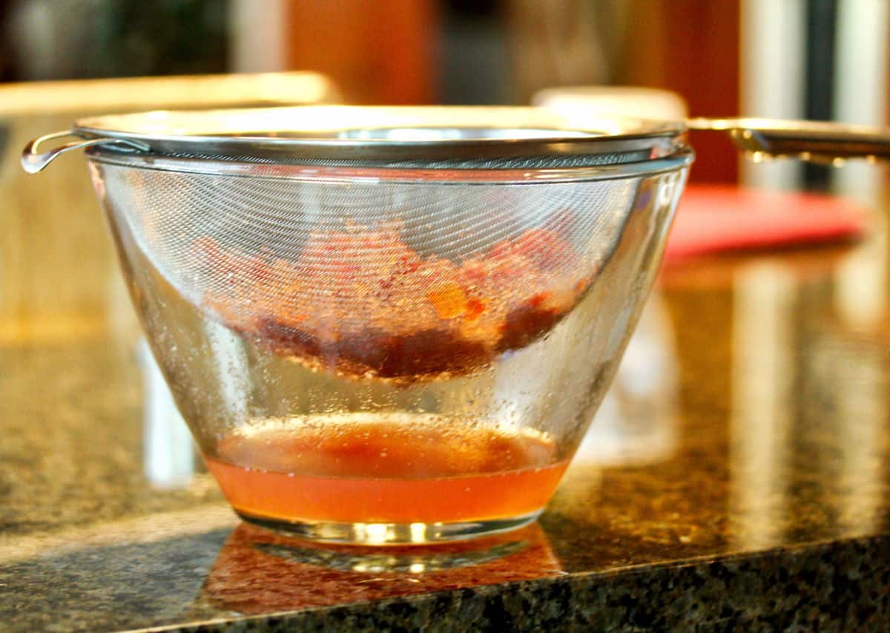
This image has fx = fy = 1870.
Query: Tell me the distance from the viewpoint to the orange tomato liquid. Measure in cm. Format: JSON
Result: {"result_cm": 61.8}
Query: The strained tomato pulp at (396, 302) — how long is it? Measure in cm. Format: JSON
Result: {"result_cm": 12.3}
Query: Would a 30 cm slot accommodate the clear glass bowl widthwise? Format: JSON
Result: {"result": true}
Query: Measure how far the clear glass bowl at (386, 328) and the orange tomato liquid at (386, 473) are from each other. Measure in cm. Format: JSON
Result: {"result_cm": 4.8}
